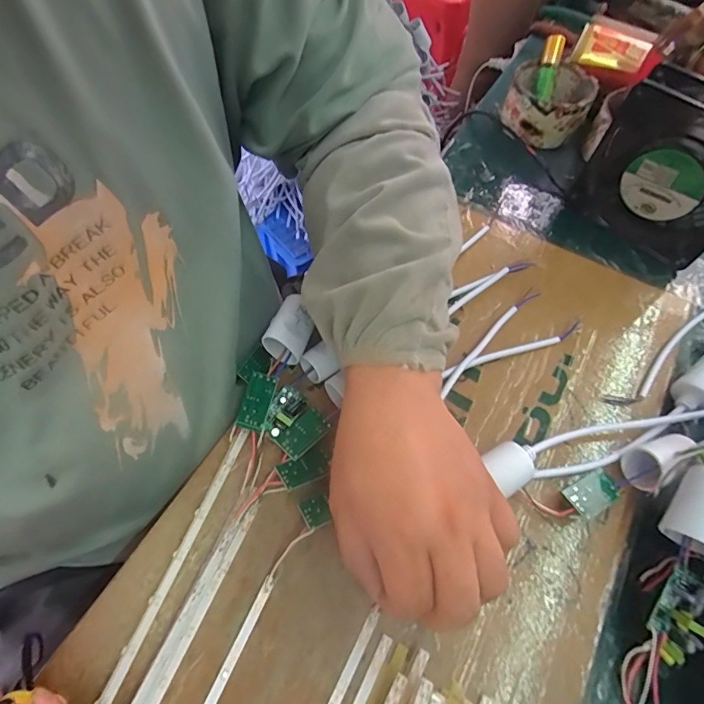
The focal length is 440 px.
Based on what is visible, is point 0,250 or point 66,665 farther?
point 66,665

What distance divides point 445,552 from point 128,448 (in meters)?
0.198

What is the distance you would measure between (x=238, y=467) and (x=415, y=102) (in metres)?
0.272

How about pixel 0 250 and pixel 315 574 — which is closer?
pixel 0 250

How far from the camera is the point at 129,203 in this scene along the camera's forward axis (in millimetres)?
221

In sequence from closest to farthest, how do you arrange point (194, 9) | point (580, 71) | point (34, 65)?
point (34, 65) → point (194, 9) → point (580, 71)

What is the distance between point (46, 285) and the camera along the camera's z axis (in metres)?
0.213

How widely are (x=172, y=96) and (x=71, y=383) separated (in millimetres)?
162

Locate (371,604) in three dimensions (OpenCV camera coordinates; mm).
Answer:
(12, 149, 259)

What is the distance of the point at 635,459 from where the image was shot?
28.7cm

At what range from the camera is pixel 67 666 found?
9.60 inches

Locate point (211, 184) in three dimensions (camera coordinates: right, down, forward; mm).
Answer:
(-78, -93, 243)

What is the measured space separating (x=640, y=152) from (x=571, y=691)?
14.88 inches

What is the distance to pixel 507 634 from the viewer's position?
253 mm

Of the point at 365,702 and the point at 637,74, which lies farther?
the point at 637,74

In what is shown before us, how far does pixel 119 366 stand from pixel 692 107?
428 millimetres

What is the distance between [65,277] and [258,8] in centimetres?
17.0

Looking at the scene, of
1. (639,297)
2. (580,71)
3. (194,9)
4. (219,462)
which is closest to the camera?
(194,9)

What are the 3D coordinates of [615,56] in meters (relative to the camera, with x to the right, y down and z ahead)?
(0.270, -0.303, 0.449)

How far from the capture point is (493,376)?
33.3 cm

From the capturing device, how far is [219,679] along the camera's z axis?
9.47 inches

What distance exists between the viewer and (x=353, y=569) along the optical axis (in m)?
0.249

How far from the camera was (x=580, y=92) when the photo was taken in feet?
1.496
